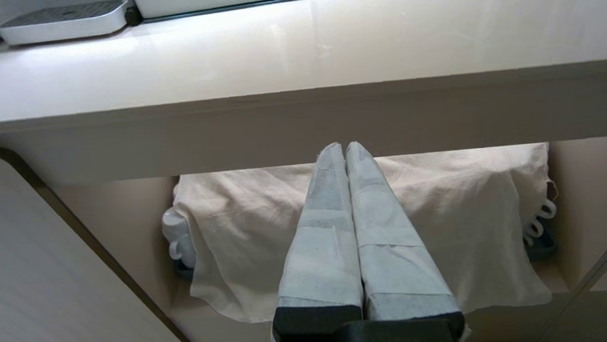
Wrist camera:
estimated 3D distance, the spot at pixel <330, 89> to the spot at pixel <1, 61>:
50.5 centimeters
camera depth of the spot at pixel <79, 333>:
73.3 centimeters
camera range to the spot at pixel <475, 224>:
62.3 centimeters
